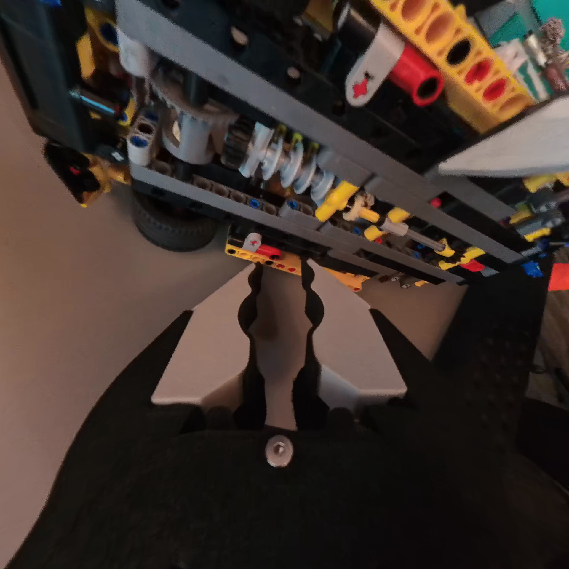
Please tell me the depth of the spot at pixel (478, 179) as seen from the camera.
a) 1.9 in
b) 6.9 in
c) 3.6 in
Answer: c) 3.6 in
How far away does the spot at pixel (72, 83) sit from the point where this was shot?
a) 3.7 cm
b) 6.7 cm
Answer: b) 6.7 cm
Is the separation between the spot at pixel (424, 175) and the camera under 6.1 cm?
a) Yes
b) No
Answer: b) No
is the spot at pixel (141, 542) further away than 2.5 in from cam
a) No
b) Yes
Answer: a) No
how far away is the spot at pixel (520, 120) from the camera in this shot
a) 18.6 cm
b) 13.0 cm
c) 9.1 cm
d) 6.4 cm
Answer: d) 6.4 cm
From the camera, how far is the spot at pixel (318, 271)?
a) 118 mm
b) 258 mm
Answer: a) 118 mm
